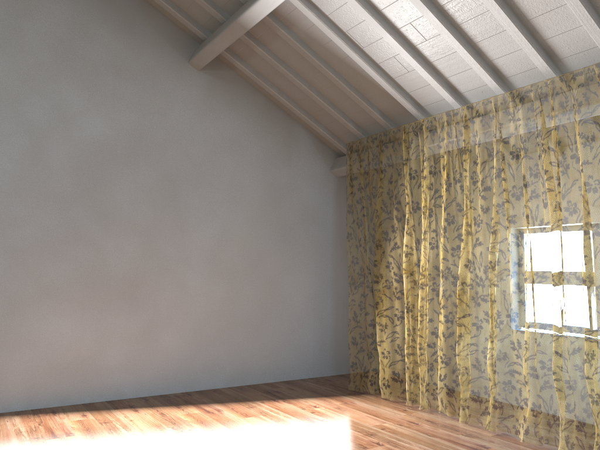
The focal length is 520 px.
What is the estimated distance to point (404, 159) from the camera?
23045 mm

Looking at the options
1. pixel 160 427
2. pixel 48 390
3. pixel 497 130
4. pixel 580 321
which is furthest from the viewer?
pixel 497 130

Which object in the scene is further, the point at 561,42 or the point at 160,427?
the point at 160,427

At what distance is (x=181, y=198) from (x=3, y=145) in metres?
1.57

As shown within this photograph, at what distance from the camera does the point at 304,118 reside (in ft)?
18.6

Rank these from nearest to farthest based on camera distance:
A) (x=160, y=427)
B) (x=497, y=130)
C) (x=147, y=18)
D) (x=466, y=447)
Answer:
(x=466, y=447), (x=160, y=427), (x=147, y=18), (x=497, y=130)

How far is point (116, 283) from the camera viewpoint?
4.71 metres

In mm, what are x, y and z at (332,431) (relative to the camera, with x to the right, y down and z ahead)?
(239, 1520, 3823)

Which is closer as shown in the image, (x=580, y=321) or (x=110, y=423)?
(x=110, y=423)

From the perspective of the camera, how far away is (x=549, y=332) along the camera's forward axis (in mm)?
11379

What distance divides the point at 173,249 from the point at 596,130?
920 cm

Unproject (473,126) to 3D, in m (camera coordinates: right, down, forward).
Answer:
(4.36, -2.49, 13.08)

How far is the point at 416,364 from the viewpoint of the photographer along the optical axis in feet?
71.9

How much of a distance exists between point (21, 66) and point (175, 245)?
6.64 ft

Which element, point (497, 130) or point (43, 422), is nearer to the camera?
point (43, 422)

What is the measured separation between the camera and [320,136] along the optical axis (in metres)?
6.02

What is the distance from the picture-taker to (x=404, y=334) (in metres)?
14.8

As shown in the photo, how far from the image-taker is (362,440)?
3619mm

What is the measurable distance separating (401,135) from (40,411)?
38.9 feet

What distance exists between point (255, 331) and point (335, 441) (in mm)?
2017

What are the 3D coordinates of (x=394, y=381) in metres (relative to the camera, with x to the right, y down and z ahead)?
(2.62, 4.36, 14.46)

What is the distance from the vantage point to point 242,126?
18.1 ft

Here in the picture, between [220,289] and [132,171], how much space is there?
144cm
